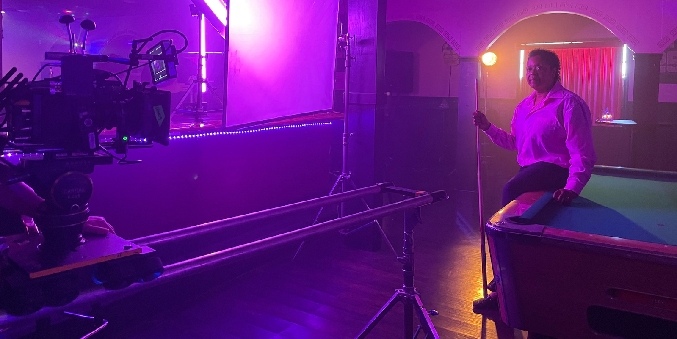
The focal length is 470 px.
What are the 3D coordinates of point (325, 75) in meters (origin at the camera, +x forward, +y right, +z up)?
(4.21, -0.12, 0.85)

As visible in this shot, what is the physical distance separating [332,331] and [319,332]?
79 mm

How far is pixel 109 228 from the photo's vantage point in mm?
1174

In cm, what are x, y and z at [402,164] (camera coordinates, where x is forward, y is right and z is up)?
(822, 112, 8)

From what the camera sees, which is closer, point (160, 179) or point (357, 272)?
point (160, 179)

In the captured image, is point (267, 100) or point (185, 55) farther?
point (185, 55)

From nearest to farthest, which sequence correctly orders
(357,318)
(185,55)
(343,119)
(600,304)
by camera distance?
1. (600,304)
2. (357,318)
3. (343,119)
4. (185,55)

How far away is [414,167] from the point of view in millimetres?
8375

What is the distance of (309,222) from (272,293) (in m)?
1.45

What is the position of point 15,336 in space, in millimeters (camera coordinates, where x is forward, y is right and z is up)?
(1967, -1357, -702)

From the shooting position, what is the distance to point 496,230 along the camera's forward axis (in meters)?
1.82

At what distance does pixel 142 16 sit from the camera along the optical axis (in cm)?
750

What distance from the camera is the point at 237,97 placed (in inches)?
125

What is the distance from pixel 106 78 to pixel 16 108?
0.77 ft

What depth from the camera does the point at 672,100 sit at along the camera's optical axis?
6.62 m

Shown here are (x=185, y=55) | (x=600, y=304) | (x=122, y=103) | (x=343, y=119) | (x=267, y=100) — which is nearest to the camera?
(x=122, y=103)

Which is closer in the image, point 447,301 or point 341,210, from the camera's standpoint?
point 447,301

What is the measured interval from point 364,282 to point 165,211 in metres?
1.52

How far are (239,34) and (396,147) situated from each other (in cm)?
520

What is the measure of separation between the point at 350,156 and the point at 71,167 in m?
3.51

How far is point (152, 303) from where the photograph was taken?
296 centimetres

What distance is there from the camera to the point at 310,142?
189 inches

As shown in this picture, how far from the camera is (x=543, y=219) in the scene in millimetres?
2111
